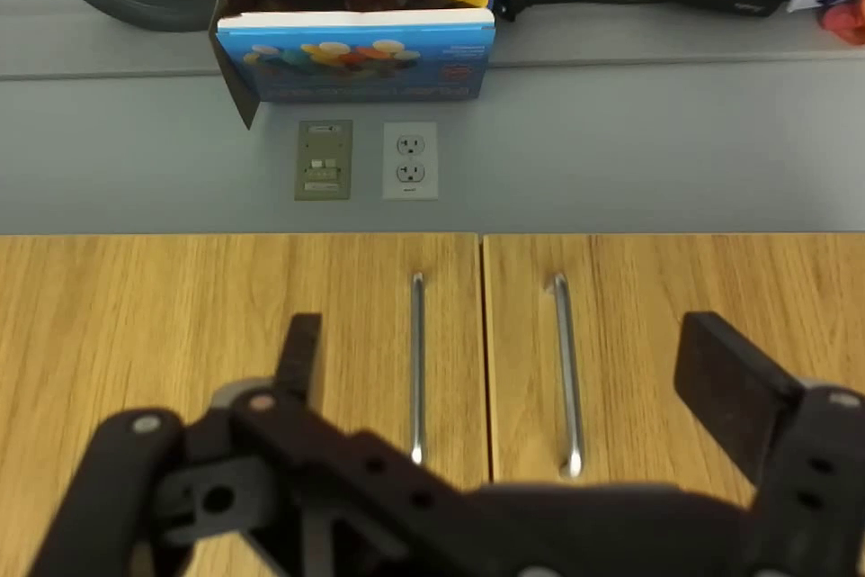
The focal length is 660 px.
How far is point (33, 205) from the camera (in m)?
0.870
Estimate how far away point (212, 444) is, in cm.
11.3
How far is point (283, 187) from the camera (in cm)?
85.3
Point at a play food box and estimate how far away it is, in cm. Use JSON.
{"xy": [355, 17], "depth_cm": 66.3}
